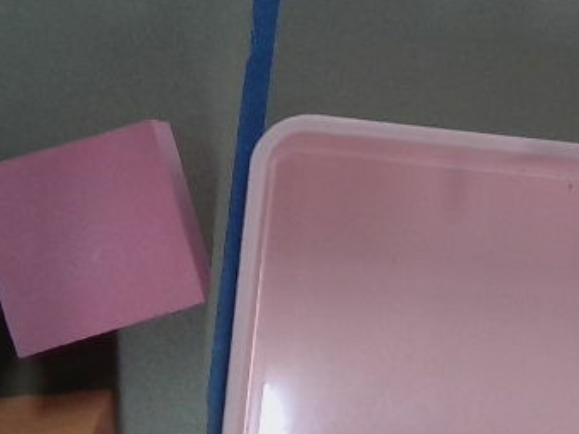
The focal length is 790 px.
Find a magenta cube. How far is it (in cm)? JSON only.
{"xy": [86, 222], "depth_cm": 24.2}
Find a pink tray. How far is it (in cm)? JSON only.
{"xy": [533, 364], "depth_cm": 31.9}
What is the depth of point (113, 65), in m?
0.297
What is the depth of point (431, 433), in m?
0.317
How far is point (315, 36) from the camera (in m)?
0.303
